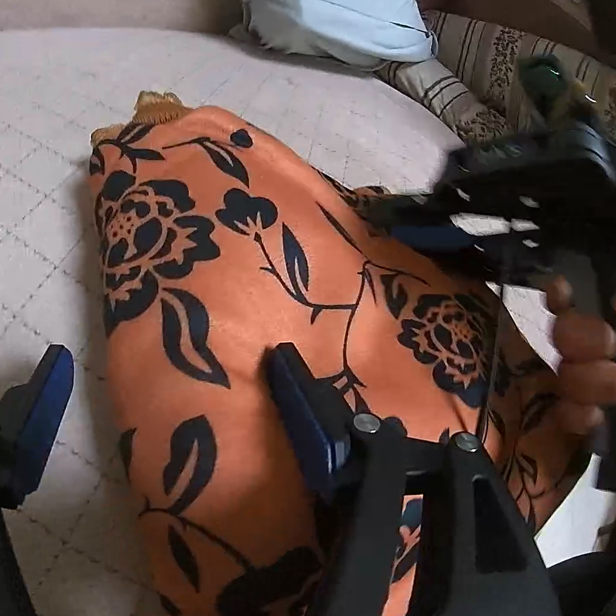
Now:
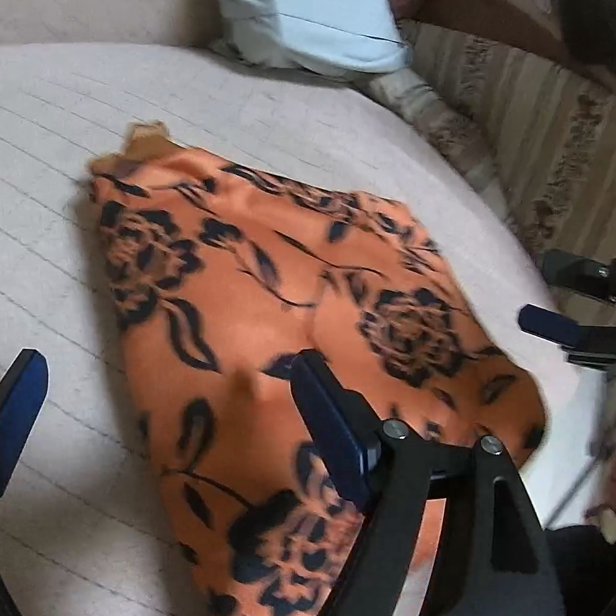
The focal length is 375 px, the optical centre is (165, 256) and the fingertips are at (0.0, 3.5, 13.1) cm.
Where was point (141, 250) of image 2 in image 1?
[143, 225]
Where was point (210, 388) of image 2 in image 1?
[212, 406]
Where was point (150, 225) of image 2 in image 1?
[158, 197]
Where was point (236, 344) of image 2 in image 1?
[250, 352]
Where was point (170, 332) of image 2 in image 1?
[166, 331]
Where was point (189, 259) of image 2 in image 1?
[200, 241]
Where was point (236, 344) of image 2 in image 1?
[250, 352]
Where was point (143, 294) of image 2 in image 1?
[139, 281]
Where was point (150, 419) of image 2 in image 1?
[134, 437]
